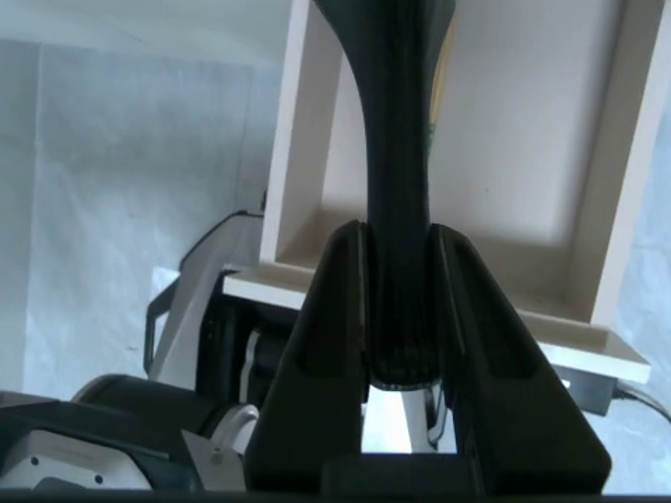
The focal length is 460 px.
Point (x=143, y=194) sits 1100 millimetres from the camera.
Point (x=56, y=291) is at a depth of 1215 millimetres.
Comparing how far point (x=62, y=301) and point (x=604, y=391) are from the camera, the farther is point (x=62, y=301).
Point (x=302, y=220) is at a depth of 528 millimetres.
